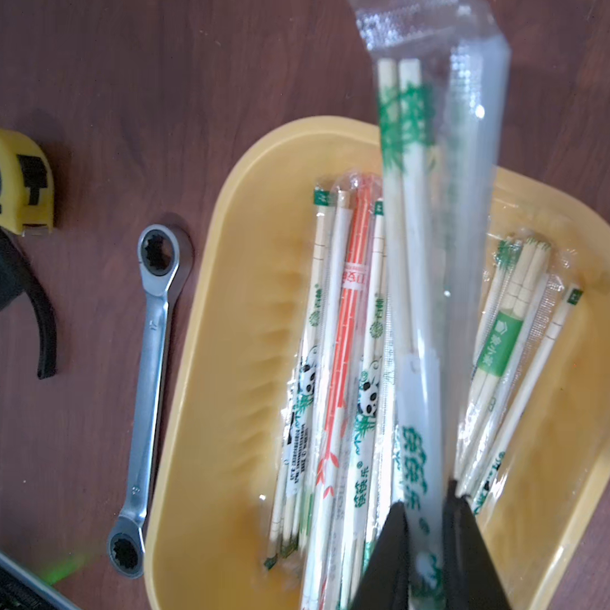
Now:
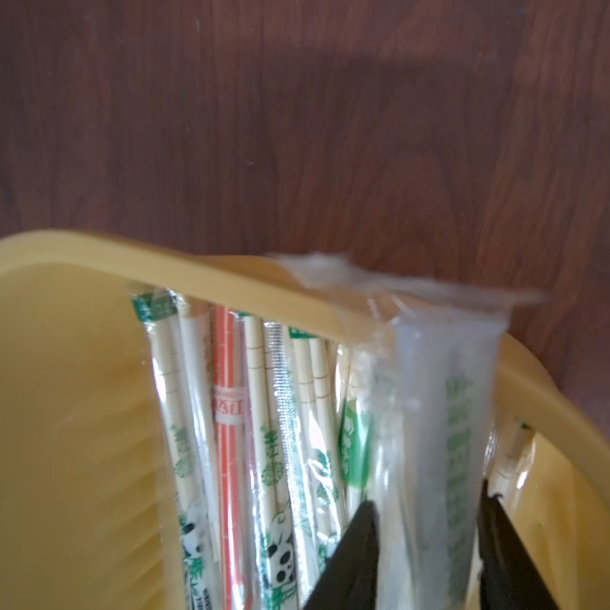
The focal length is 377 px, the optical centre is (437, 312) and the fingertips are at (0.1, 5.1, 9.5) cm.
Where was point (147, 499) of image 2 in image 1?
[274, 351]
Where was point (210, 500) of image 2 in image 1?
[329, 347]
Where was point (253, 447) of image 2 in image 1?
[366, 309]
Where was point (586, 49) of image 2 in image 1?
out of view
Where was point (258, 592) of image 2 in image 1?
[352, 415]
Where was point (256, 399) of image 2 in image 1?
[374, 274]
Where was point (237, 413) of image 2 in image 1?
[360, 282]
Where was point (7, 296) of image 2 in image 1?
[272, 164]
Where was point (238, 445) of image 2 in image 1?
[357, 305]
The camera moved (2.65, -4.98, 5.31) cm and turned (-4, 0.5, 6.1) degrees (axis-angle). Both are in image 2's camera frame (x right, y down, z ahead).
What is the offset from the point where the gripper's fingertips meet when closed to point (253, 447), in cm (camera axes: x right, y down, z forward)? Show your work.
In image 1: (366, 309)
Lens distortion: small
Corrected for the turn = (366, 309) rotated by (4, -0.5, -6.1) degrees = (361, 290)
Disparity in y = 290 − 447 = -157 px
Pixels from centre = 290 − 312 = -22 px
Depth = (focal length × move down − pixels from centre × move ahead) / disparity = (377 × (-4.98) − (-22) × 5.31) / (-157) = (-1877.46 − (-116.82)) / (-157) = -1760.64 / (-157) = 11.2 cm
Right of the camera ≈ -5.5 cm
Down from the camera ≈ 3.7 cm
From the fingertips = (right, down, depth) − fingertips = (-5.5, 3.7, 11.2) − (0.1, 5.1, 9.5) = (-5.6, -1.4, 1.7) cm
Between the fingers? no
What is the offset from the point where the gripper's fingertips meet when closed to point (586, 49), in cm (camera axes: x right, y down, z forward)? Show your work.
In image 1: out of view, so can't triangulate
Depth by eye ≈ 10.0 cm
Right of the camera ≈ 4.0 cm
Down from the camera ≈ -6.5 cm
From the fingertips = (right, down, depth) − fingertips = (4.0, -6.5, 10.0) − (0.1, 5.1, 9.5) = (3.9, -11.6, 0.5) cm
Between the fingers? no
